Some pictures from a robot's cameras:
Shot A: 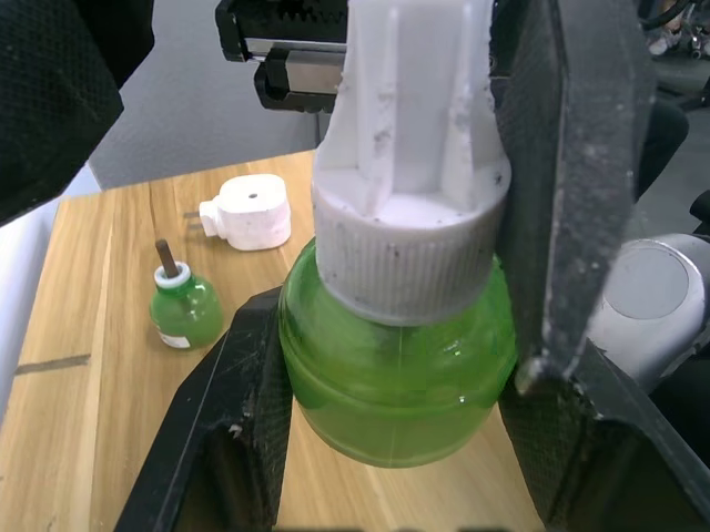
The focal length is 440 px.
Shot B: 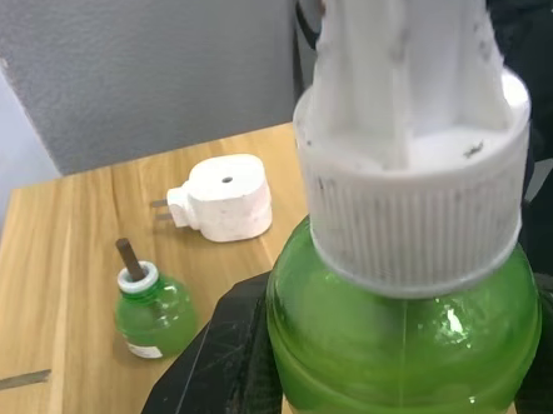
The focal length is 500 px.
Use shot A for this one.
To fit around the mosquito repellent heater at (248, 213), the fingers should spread 0.07 m.
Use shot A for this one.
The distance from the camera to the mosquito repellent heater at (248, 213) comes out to 0.35 m.
